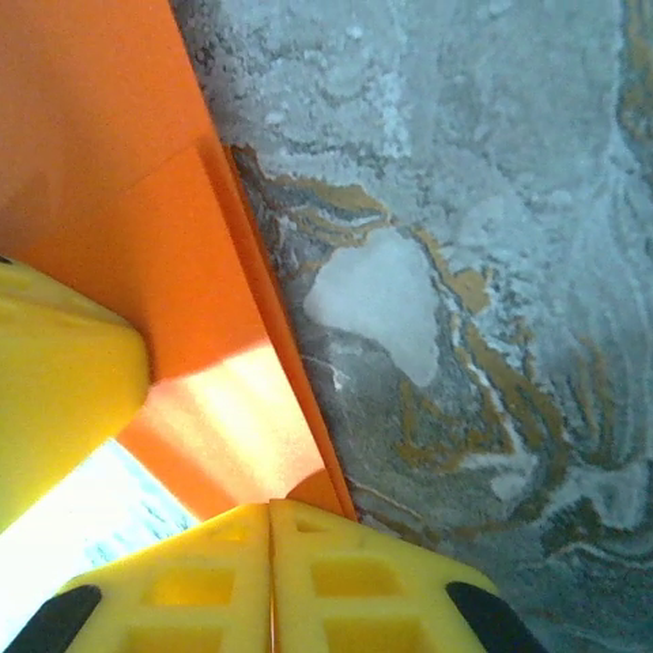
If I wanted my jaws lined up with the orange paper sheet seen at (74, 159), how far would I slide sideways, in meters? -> 0.038 meters left
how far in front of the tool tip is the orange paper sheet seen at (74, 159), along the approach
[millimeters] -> 35 millimeters
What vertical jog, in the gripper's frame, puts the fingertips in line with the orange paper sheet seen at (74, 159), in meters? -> 0.058 meters up
